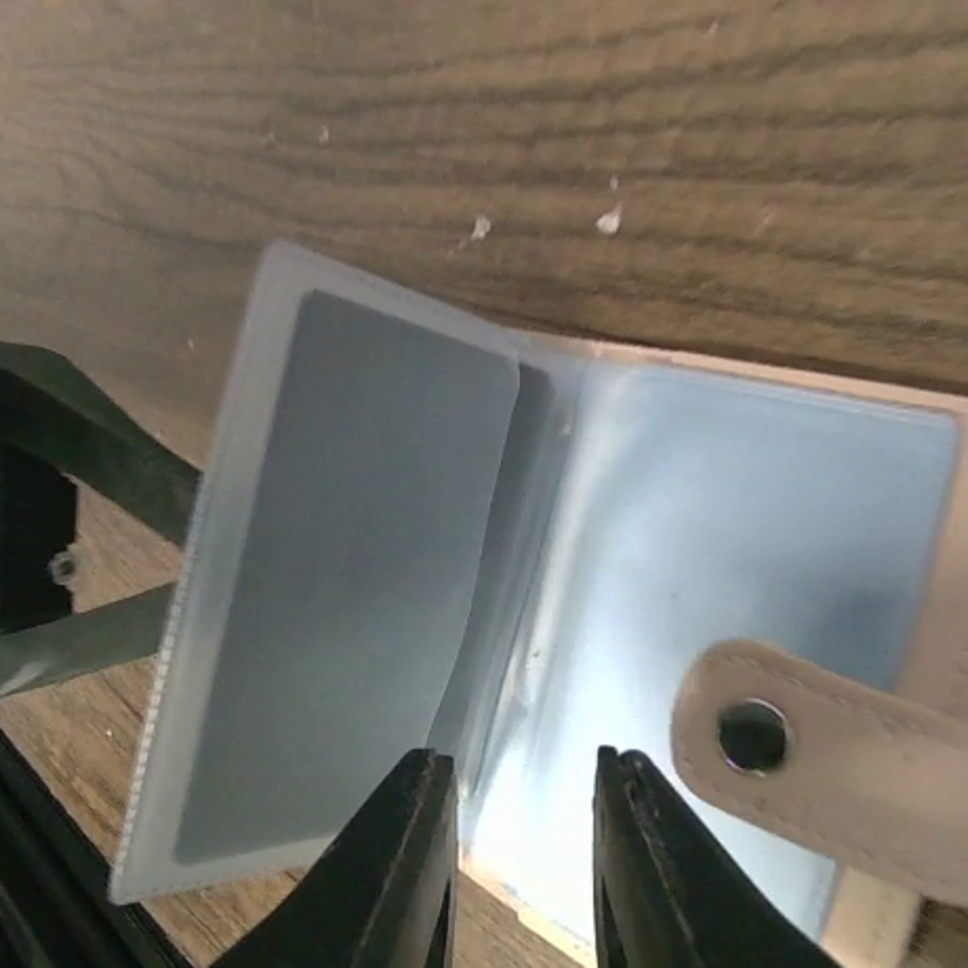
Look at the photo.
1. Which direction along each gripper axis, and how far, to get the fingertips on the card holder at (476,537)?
Left: 0.9 cm, up: 0.2 cm, forward: 6.2 cm.
